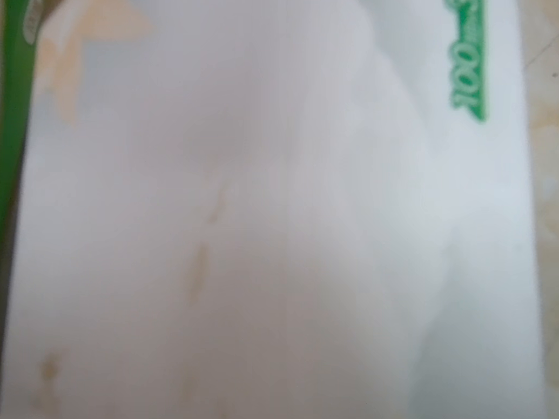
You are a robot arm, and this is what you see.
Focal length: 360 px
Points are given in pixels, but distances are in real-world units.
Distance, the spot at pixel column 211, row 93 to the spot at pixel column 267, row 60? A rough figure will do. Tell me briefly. Straight line: 1cm.
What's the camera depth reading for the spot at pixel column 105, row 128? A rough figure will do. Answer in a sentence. The camera is 6cm from the spot at pixel column 105, row 128.
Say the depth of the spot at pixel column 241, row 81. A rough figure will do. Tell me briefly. Estimated at 6cm.
